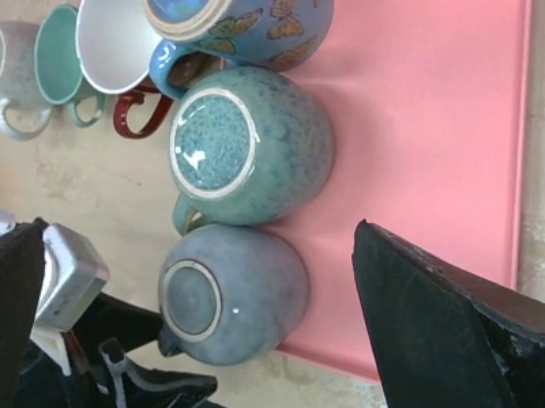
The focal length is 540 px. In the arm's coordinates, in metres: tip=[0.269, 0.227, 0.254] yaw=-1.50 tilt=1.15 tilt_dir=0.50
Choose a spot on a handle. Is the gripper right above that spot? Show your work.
Handle: pixel (17, 135)
Where the gripper would land: (466, 231)
Error right in the image ≈ -0.403 m
Error up in the image ≈ 0.098 m
Image right, in the arm's axes = (cos(yaw), sin(yaw)) = (cos(-1.50), sin(-1.50)) = (0.071, -0.997)
Image up, in the arm's axes = (-sin(yaw), cos(yaw)) = (0.997, 0.071)
Move = error right · image right + error up · image up = -0.403 · (0.071, -0.997) + 0.098 · (0.997, 0.071) = (0.069, 0.409) m
Target = tip + move = (0.269, 0.227) + (0.069, 0.409) = (0.338, 0.636) m
Distance to move = √(0.069² + 0.409²) = 0.415 m
Lined up (within 0.02 m)? 0.415 ≥ 0.02, so no
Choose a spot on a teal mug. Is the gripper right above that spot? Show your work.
Teal mug: pixel (61, 82)
Where the gripper would land: (466, 231)
Error right in the image ≈ -0.356 m
Error up in the image ≈ 0.149 m
Image right, in the arm's axes = (cos(yaw), sin(yaw)) = (cos(-1.50), sin(-1.50)) = (0.071, -0.997)
Image up, in the arm's axes = (-sin(yaw), cos(yaw)) = (0.997, 0.071)
Move = error right · image right + error up · image up = -0.356 · (0.071, -0.997) + 0.149 · (0.997, 0.071) = (0.123, 0.366) m
Target = tip + move = (0.269, 0.227) + (0.123, 0.366) = (0.392, 0.593) m
Distance to move = √(0.123² + 0.366²) = 0.386 m
Lined up (within 0.02 m)? 0.386 ≥ 0.02, so no
